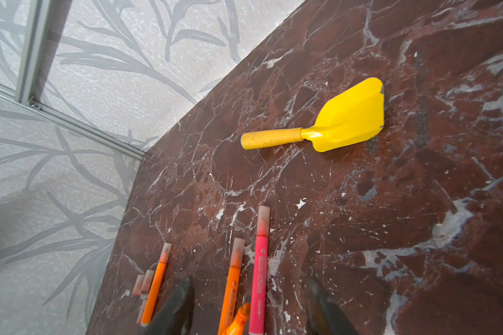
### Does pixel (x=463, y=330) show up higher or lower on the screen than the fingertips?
lower

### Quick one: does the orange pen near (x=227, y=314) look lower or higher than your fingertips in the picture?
lower

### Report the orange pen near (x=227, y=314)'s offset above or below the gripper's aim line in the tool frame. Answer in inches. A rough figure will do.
down: 7 inches

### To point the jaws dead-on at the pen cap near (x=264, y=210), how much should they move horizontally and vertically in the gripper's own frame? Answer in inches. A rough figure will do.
right: 1 inch; down: 4 inches

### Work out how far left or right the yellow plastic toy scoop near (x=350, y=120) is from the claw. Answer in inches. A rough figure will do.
right: 5 inches

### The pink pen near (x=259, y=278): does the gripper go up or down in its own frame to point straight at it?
down

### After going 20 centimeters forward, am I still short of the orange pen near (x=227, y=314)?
no

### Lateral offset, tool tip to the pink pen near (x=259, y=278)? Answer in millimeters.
right: 17 millimeters

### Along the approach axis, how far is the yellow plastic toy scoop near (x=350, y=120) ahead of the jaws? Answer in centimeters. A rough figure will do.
approx. 18 centimeters

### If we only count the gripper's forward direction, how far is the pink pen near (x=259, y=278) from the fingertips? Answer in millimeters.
approx. 105 millimeters

